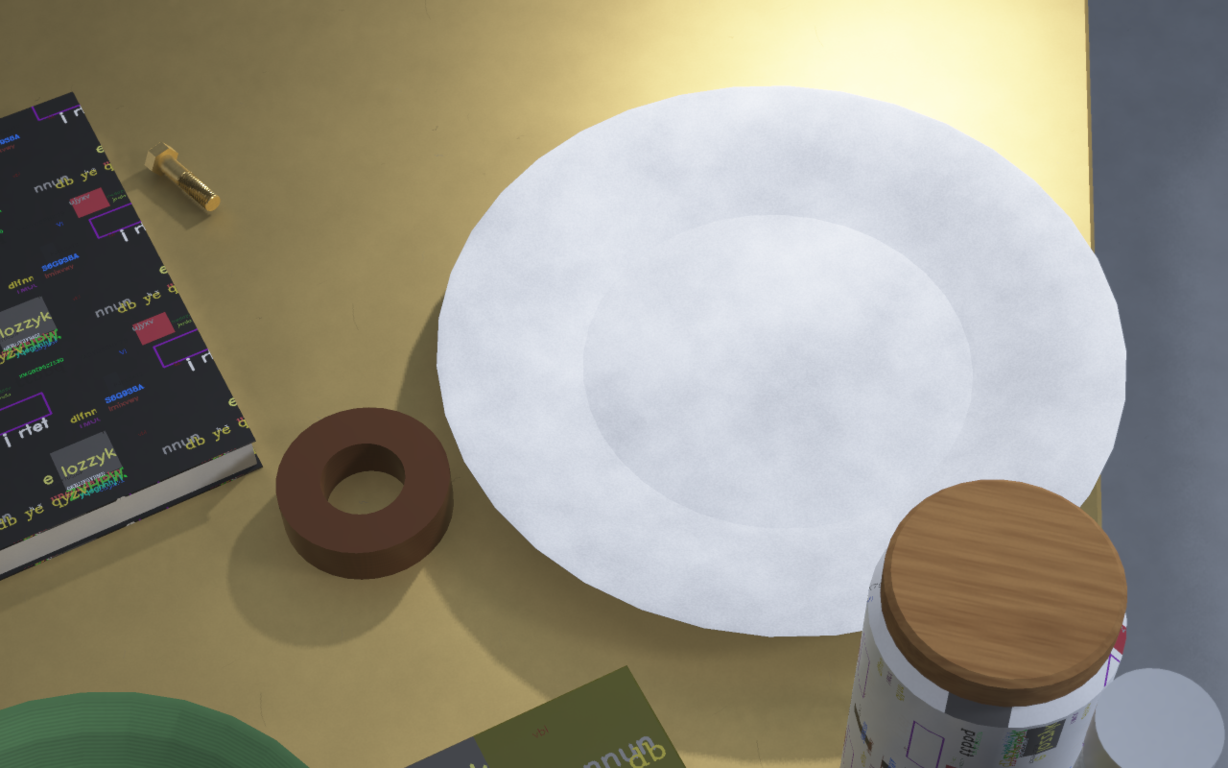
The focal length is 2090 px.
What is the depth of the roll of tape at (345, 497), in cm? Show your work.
True size ~ 6.4 cm
Edge pixels: (281, 514), (449, 472)
Size in the image = sqrt((449 - 281)**2 + (514 - 472)**2) = 173 px
Depth = focal length * true size / size in the image = 2090 * 6.4 / 173 = 77.3 cm
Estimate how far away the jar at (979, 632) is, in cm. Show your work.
True size ~ 7.5 cm
Edge pixels: (865, 614), (1121, 655)
Size in the image = sqrt((1121 - 865)**2 + (655 - 614)**2) = 259 px
Depth = focal length * true size / size in the image = 2090 * 7.5 / 259 = 60.5 cm
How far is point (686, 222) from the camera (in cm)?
87.8
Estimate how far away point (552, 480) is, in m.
0.79
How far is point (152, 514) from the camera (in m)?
0.80
